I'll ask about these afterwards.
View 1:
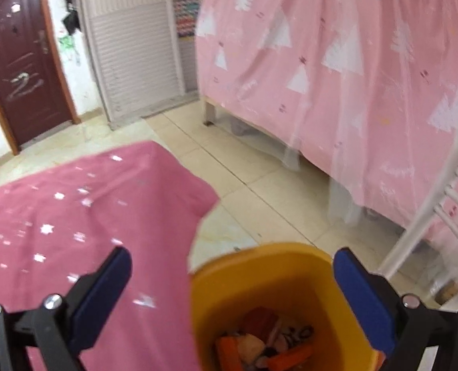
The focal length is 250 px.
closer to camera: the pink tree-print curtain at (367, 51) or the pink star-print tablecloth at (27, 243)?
pink star-print tablecloth
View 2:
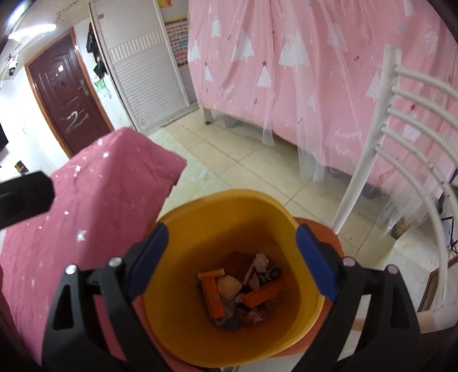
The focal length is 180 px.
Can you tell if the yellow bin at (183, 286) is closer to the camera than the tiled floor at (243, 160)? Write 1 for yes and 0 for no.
1
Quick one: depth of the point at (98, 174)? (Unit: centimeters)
17.0
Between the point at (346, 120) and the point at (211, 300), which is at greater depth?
point at (346, 120)
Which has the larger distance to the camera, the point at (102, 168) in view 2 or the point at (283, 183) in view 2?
point at (283, 183) in view 2
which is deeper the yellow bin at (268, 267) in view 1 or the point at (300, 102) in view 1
point at (300, 102) in view 1
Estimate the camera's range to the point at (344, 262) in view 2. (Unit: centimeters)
6.6
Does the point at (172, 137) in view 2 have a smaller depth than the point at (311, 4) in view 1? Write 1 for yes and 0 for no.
0
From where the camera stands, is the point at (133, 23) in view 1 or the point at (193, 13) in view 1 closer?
point at (133, 23) in view 1
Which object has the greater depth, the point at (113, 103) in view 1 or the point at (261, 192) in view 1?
point at (113, 103) in view 1
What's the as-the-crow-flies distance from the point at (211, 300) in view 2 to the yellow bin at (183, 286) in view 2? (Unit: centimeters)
6.6
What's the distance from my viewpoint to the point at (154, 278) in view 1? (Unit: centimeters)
17.0
